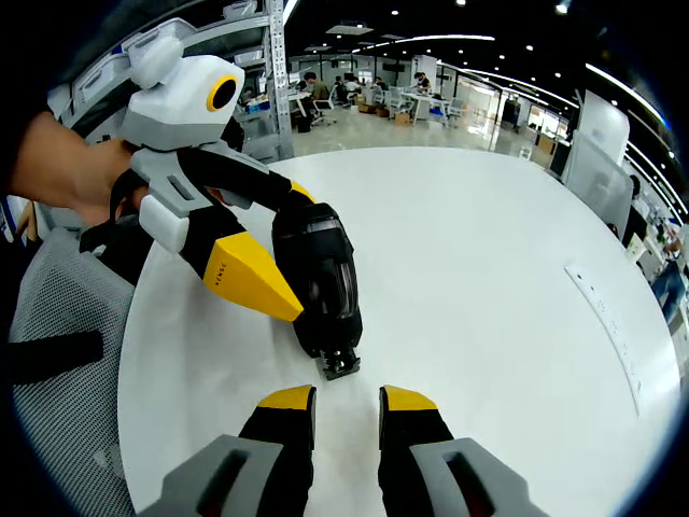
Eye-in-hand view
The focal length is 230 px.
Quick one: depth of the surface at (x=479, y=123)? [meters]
Roughly 3.846 m
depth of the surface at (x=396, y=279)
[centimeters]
Roughly 21.2 cm
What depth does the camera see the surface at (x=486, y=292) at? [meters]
Roughly 0.200 m
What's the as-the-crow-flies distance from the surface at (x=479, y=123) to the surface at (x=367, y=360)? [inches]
Roughly 237.8 in
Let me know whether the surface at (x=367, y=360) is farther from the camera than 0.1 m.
Yes
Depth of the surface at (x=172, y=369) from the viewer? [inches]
Roughly 5.7 in
